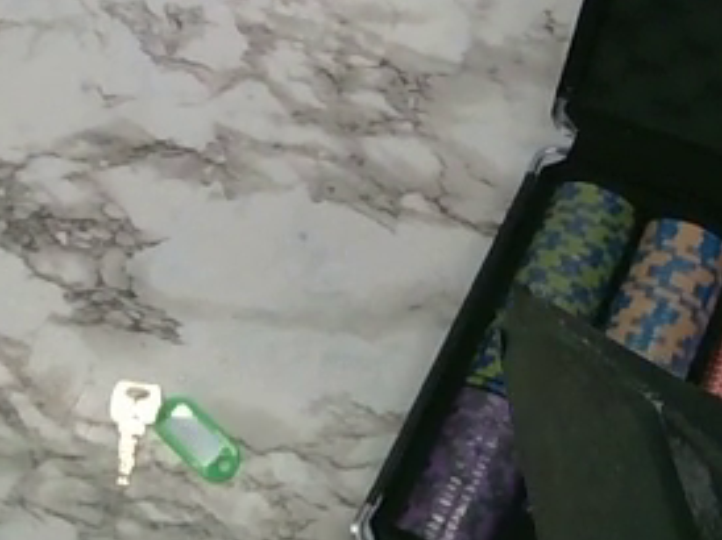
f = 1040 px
Between the spot at (715, 467) and the spot at (662, 275), the more distant from the lens is the spot at (662, 275).
The camera is separated from the spot at (264, 122) by 0.557 m.
The camera depth at the spot at (220, 133) is 0.557 m.
The spot at (328, 435) sits 0.494 m from the camera.
The camera depth at the spot at (470, 148) is 0.540 m.
Seen from the camera, the spot at (106, 277) lies at a depth of 0.532 m.
